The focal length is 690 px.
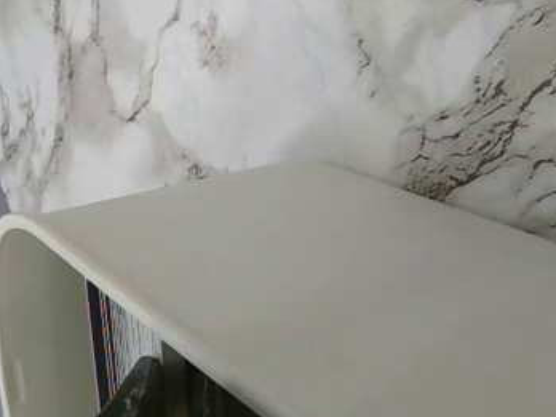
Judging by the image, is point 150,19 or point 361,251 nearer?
point 361,251

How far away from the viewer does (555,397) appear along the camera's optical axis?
92 millimetres

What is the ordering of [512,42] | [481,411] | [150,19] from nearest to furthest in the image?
1. [481,411]
2. [512,42]
3. [150,19]

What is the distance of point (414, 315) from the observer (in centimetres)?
11.0

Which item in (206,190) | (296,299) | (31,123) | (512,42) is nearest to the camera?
(296,299)

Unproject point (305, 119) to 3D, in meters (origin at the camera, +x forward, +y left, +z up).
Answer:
(0.179, -0.007, 0.022)

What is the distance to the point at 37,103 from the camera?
293 mm

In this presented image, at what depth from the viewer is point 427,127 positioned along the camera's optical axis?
15.3 cm

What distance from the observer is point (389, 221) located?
14.3 centimetres

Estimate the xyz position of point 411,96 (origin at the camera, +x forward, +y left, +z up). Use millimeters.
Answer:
(154, -28, 23)

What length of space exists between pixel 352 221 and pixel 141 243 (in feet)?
0.140

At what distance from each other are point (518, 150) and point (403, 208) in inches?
0.98

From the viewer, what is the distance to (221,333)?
0.104 m

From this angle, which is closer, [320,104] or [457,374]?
[457,374]

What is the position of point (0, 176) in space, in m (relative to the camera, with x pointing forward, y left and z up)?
(0.345, 0.141, 0.016)

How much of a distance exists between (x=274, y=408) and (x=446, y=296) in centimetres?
4.0

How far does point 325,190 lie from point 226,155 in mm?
57

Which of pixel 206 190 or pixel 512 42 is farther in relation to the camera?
pixel 206 190

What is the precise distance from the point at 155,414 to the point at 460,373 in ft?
0.155

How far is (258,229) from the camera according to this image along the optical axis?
0.138 meters

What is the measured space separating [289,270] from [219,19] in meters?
0.097

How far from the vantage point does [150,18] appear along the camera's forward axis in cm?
22.0

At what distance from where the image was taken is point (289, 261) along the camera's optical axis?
0.126 metres
